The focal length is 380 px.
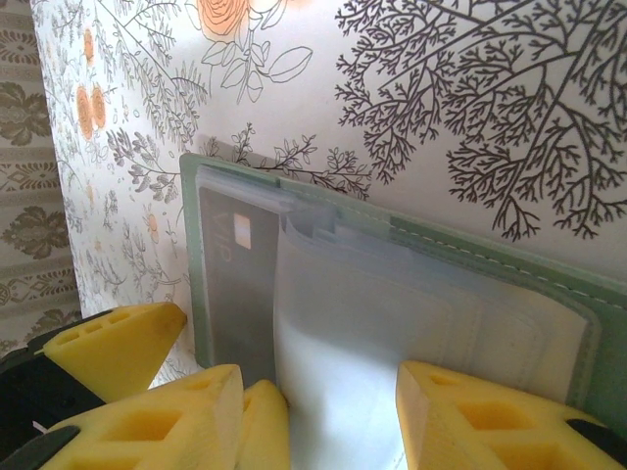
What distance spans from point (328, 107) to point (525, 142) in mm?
53

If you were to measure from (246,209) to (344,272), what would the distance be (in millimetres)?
45

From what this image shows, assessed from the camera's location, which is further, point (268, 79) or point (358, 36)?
point (268, 79)

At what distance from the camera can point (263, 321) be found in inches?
5.18

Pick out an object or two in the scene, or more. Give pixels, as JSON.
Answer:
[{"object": "clear leaf", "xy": [392, 313]}]

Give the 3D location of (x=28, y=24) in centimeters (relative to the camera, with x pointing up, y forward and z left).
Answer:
(23.1, 41.8, 31.7)

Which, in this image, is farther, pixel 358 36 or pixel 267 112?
pixel 267 112

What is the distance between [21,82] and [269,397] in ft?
1.614

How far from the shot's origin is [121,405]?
0.070 meters

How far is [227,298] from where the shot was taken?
147 mm

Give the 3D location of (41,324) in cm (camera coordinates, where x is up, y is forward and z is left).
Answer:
(-12.0, 50.3, 36.6)

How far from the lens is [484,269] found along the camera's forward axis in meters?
0.077

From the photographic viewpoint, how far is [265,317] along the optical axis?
5.10 inches

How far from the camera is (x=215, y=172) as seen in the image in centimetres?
14.5

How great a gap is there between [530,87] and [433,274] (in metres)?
0.040

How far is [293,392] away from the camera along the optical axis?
0.123m

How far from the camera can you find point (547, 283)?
7.0 centimetres
